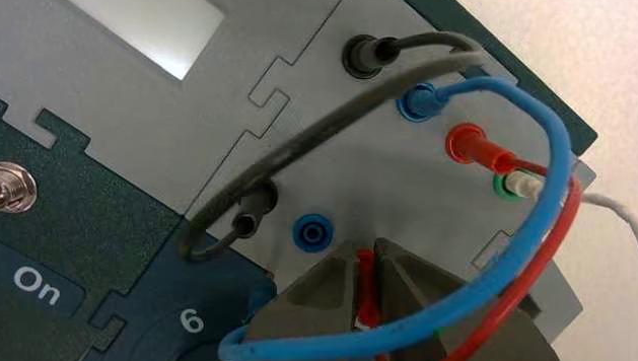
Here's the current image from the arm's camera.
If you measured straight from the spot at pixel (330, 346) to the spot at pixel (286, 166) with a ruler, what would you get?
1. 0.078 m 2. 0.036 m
1. 0.078 m
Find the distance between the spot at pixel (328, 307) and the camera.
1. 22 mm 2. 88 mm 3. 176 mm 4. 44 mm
2. 88 mm
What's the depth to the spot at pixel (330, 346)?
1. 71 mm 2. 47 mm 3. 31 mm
1. 71 mm
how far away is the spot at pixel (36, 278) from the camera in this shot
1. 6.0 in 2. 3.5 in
1. 6.0 in
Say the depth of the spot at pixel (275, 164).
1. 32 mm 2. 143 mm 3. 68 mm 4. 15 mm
2. 143 mm
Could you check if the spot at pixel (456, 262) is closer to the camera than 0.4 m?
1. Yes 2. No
1. Yes
